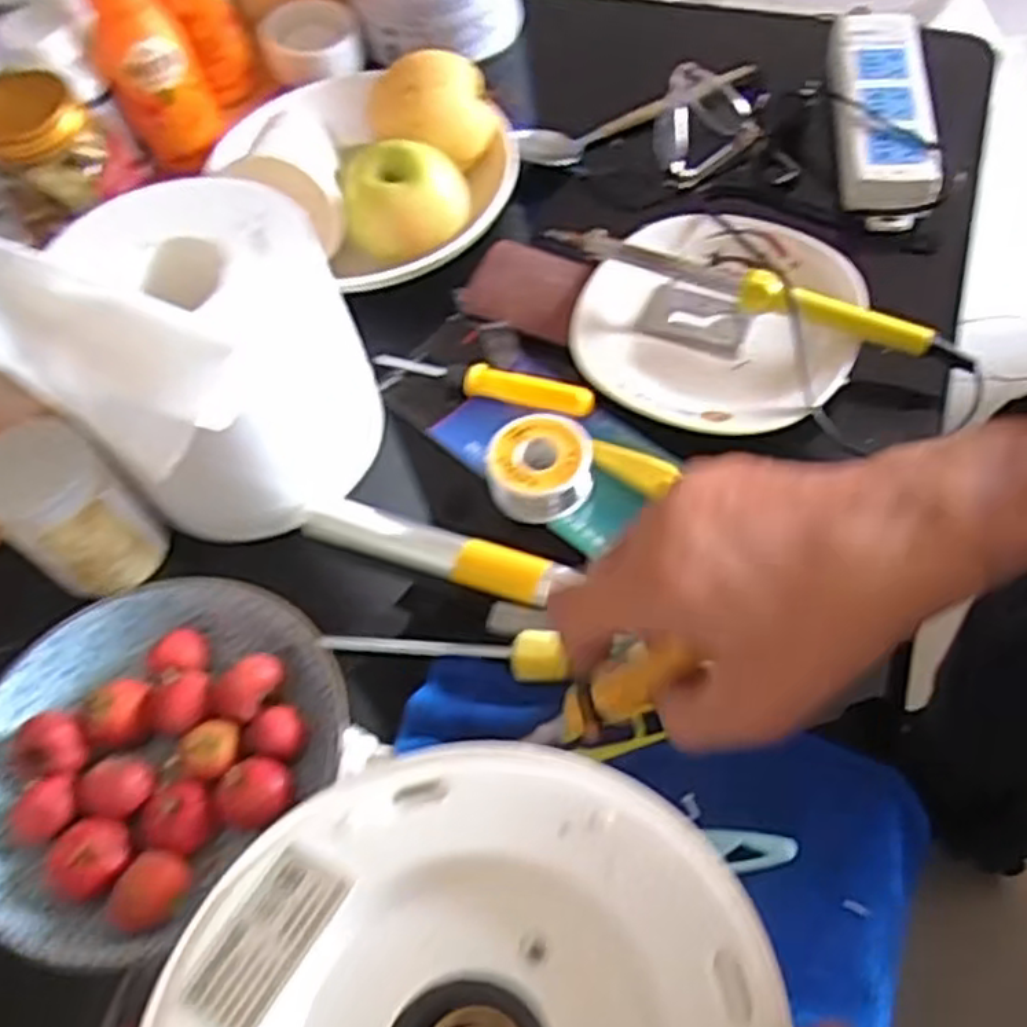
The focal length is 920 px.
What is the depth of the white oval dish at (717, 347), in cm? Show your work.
Edge pixels: (574, 305), (867, 305)
True size ≈ 18.0 cm
Size in the image = 867 - 574 = 293 px
Depth = focal length × true size / size in the image = 920 × 18.0 / 293 = 56.5 cm
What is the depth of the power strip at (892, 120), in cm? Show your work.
Edge pixels: (874, 11), (895, 231)
True size ≈ 15.4 cm
Size in the image = √((895 - 874)² + (231 - 11)²) = 221 px
Depth = focal length × true size / size in the image = 920 × 15.4 / 221 = 64.1 cm
